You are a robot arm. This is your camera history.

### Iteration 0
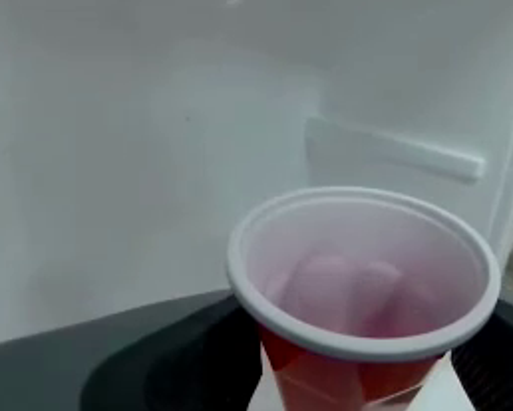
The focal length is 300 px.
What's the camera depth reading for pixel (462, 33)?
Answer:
~4.7 in
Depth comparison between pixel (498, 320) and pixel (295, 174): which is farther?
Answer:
Pixel (295, 174)
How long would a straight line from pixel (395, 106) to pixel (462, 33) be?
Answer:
~2.5 in

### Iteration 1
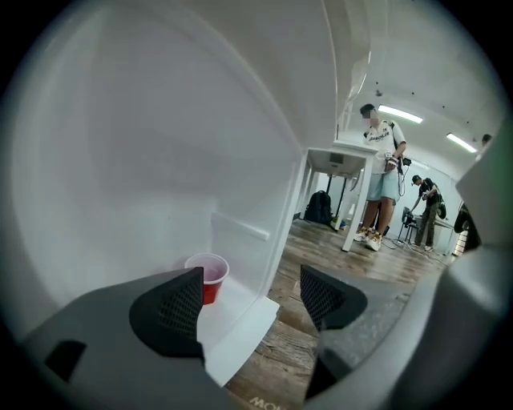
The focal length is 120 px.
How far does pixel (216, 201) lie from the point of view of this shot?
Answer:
~10.3 in
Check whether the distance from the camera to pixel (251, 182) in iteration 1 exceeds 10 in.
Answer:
No
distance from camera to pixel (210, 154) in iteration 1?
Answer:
~8.4 in
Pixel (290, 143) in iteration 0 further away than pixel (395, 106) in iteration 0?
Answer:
Yes
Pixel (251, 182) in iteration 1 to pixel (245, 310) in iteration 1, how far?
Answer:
~10.1 in
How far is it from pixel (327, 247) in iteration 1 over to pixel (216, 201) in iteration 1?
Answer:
~34.9 in
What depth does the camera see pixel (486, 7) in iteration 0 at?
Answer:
~4.1 in
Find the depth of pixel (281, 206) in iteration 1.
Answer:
~7.7 in
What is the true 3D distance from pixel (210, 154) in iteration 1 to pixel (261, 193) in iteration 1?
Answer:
~4.9 in
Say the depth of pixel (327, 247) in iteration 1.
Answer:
~31.6 in
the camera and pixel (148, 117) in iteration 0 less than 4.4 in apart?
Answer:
No
